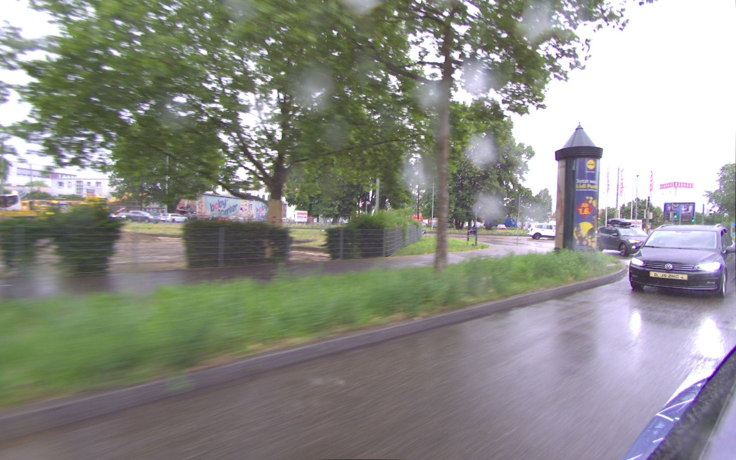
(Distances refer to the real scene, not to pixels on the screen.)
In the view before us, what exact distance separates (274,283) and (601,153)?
1318cm

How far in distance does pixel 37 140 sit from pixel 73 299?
10483mm

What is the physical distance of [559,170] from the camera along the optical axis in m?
15.3

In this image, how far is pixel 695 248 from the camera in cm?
888

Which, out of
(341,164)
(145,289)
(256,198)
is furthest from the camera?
(341,164)

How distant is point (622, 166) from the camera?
5729 cm

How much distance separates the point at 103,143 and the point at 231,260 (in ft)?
21.2

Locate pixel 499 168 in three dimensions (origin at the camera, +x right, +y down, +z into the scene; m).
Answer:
(22.94, -9.24, 64.02)

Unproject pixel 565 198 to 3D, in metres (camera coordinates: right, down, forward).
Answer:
(7.95, -1.02, 14.98)

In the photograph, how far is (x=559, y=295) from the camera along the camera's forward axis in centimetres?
870

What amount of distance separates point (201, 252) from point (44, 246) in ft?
13.1

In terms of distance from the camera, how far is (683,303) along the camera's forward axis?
7.67 meters

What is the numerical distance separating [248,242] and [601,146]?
44.5 ft

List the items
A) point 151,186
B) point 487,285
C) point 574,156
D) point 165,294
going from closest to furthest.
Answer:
point 165,294
point 487,285
point 574,156
point 151,186

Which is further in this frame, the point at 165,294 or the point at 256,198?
the point at 256,198

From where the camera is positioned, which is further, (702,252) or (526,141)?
(526,141)

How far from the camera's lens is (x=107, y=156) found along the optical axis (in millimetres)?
15424

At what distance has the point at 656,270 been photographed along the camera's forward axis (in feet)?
29.5

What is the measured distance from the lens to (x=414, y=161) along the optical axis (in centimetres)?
1570

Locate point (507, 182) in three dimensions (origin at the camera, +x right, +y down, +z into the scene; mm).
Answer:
(27645, -7909, 72872)

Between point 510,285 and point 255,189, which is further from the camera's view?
point 255,189

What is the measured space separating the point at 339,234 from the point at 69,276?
9.22 m

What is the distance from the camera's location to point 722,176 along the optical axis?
62.9 m
